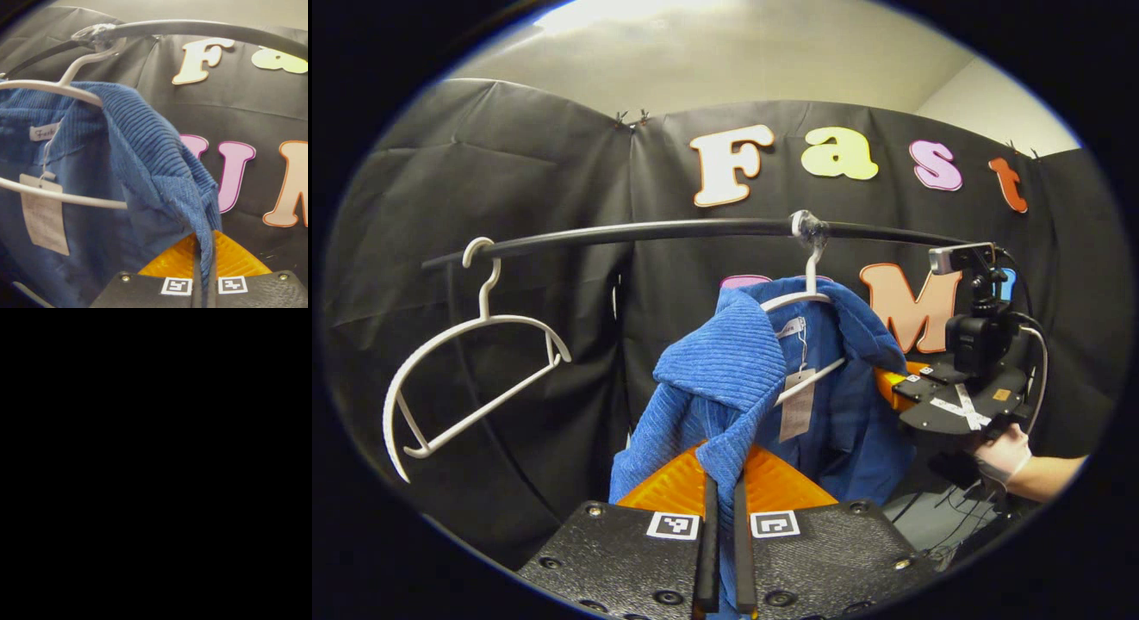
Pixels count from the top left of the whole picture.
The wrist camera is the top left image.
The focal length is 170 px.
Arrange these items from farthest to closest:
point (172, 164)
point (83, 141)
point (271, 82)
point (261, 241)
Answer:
point (271, 82) > point (261, 241) > point (83, 141) > point (172, 164)

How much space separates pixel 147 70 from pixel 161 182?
914 mm

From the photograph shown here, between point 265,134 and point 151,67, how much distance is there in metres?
0.728

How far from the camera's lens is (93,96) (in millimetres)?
130

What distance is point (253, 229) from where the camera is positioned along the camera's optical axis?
0.405 m

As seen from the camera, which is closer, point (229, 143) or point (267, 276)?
point (267, 276)

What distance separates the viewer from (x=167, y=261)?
85 mm

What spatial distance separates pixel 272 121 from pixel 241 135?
0.116 m

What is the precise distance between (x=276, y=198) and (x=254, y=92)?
414 mm

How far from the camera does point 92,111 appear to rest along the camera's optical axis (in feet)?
0.474

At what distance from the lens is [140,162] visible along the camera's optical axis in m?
0.116

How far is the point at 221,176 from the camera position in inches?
19.25

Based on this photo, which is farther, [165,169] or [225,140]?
[225,140]

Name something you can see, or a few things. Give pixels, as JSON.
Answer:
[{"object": "hanger", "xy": [33, 84]}]

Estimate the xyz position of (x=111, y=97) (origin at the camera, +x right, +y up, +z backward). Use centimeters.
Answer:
(-3.5, 4.8, -12.0)

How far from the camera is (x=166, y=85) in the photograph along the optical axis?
0.719m

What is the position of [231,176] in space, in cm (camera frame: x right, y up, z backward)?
(23.6, -8.0, -46.5)

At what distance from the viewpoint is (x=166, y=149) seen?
112mm
